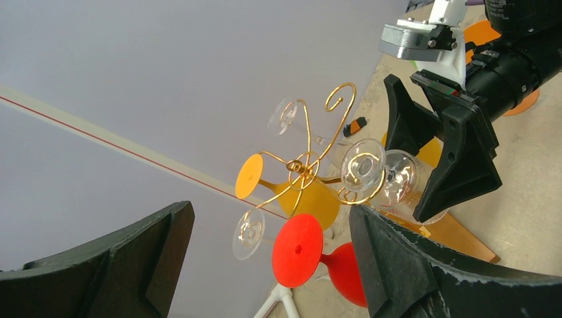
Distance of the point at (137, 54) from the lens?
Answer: Its depth is about 23.5 inches.
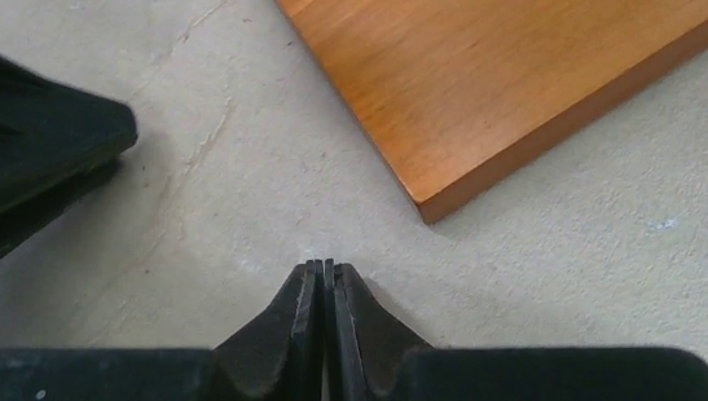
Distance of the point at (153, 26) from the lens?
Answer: Its depth is about 8.1 inches.
